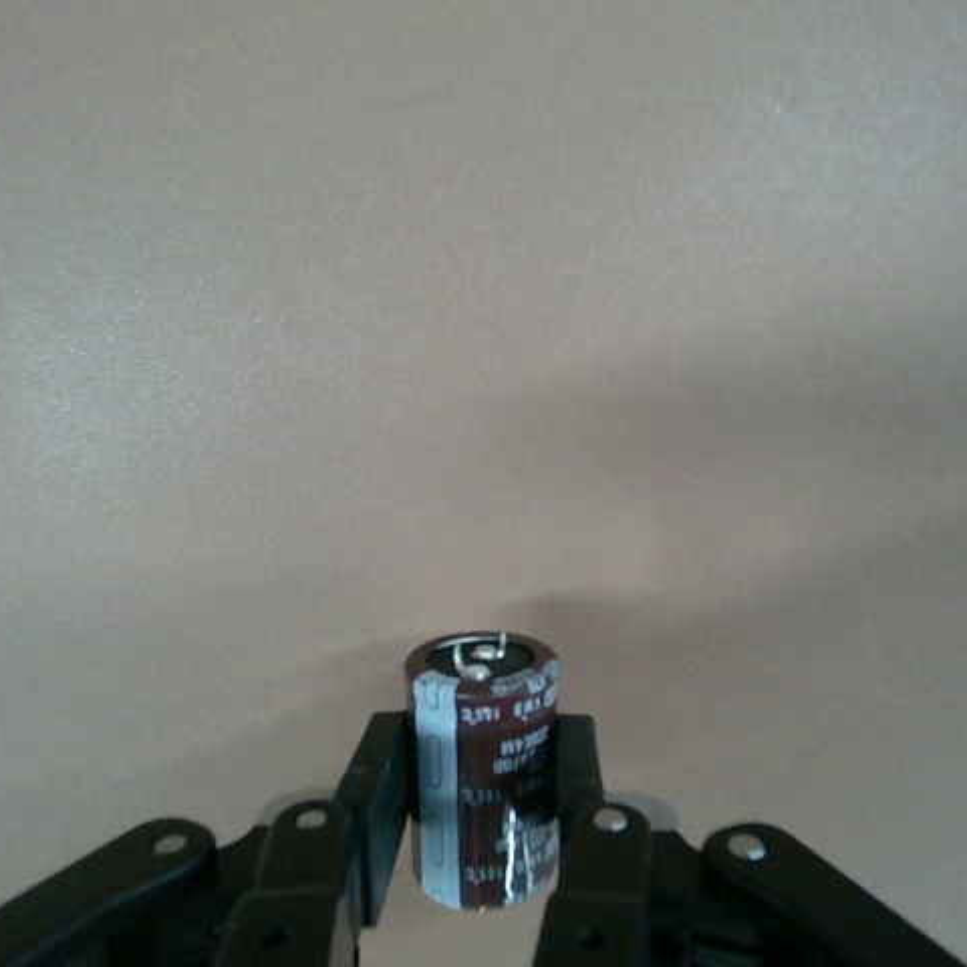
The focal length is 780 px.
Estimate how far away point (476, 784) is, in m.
0.14
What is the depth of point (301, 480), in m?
0.20
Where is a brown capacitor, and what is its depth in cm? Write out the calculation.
Position in the image: (480, 738)
Edges: (482, 633), (482, 909)
Size in pixels = 909 - 633 = 276 px
Actual size ≈ 5.1 cm
Depth = focal length × actual size / size in pixels = 780 × 5.1 / 276 = 14.4 cm
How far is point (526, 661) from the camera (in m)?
0.15
